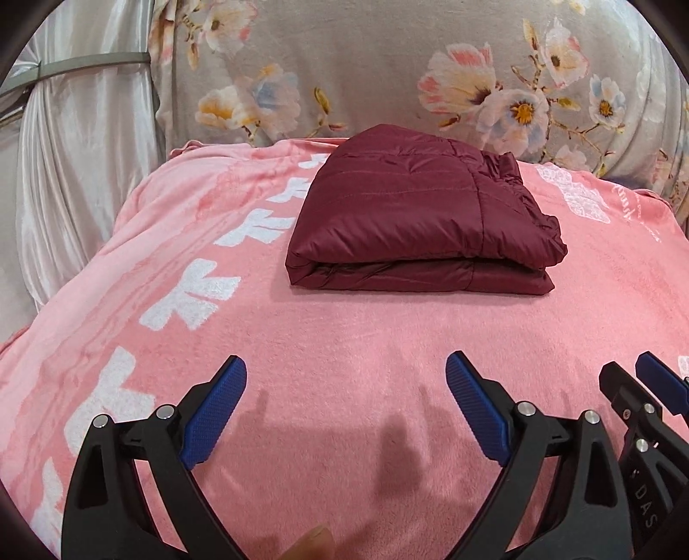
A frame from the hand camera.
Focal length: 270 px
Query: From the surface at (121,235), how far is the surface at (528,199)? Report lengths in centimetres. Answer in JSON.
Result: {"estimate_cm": 62.9}
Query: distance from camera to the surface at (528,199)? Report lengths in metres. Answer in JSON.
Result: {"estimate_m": 0.206}
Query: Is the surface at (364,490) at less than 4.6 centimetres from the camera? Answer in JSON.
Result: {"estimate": false}
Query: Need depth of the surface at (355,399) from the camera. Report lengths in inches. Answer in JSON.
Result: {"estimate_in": 5.7}
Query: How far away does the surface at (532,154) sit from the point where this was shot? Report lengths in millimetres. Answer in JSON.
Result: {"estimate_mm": 506}
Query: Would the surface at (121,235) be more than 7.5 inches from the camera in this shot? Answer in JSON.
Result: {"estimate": true}
